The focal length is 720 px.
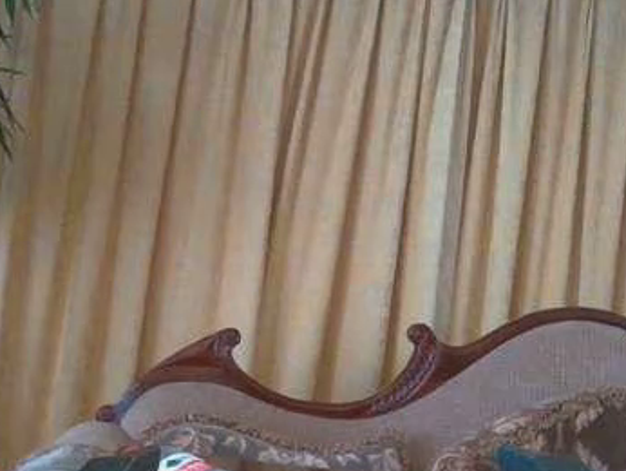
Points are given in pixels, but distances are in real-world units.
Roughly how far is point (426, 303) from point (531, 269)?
18.04 inches

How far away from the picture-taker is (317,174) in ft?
8.720

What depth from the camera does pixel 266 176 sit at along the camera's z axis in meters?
2.598

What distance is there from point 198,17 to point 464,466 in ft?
5.937

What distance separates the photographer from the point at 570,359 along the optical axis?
207.9cm

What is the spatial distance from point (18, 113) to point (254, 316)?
1.089 metres

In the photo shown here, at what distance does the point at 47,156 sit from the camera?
8.346 feet

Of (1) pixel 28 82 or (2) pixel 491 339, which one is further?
(1) pixel 28 82

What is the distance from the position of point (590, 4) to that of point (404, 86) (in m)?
0.815

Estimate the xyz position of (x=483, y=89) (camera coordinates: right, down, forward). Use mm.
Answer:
(644, -545, 2761)

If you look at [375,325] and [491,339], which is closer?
[491,339]

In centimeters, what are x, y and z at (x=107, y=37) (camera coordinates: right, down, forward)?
(-73.7, -70.7, 259.9)

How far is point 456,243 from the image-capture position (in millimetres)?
2689

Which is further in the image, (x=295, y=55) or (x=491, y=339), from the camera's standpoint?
(x=295, y=55)

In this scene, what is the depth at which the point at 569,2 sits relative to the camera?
282.4 cm

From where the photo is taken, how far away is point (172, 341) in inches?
99.98

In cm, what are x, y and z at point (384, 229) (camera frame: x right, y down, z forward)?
(26.1, -2.0, 263.6)

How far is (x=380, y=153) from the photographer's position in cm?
267.6

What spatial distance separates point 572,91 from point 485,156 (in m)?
0.432

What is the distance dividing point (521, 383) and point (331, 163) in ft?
3.476

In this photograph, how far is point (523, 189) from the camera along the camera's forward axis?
8.990 feet
